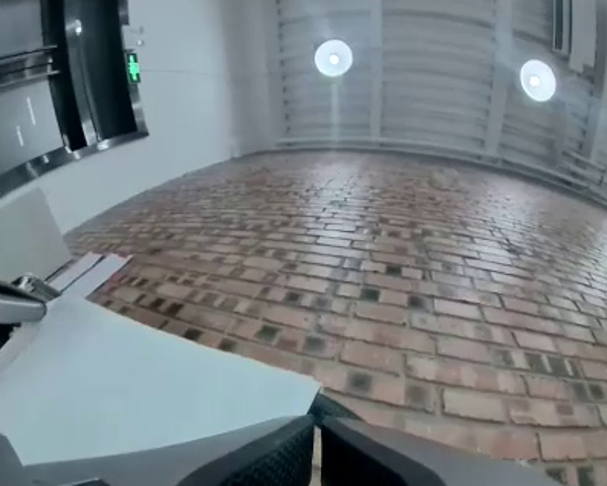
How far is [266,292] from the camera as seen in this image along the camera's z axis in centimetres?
55.5

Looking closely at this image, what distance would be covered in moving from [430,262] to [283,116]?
13.747 ft

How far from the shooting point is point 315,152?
3193 millimetres

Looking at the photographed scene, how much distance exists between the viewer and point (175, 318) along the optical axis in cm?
49.7

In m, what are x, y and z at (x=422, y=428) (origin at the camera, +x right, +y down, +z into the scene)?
(0.174, 0.262, 0.236)

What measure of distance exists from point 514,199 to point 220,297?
6.288ft

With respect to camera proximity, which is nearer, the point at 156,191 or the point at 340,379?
the point at 340,379

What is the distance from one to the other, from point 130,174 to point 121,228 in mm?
1281

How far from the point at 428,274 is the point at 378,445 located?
599 millimetres

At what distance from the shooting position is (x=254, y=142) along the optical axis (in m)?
3.910

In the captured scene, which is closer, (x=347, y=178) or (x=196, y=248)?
(x=196, y=248)

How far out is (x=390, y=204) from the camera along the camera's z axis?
1094mm

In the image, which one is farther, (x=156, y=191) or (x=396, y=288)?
(x=156, y=191)

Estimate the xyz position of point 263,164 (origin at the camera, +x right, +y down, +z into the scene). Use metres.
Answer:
(-0.422, -0.843, 2.484)

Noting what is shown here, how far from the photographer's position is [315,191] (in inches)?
52.44

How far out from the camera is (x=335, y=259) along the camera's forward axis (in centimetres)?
67.0

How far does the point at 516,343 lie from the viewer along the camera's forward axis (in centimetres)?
33.6

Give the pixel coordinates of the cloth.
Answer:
(123,385)
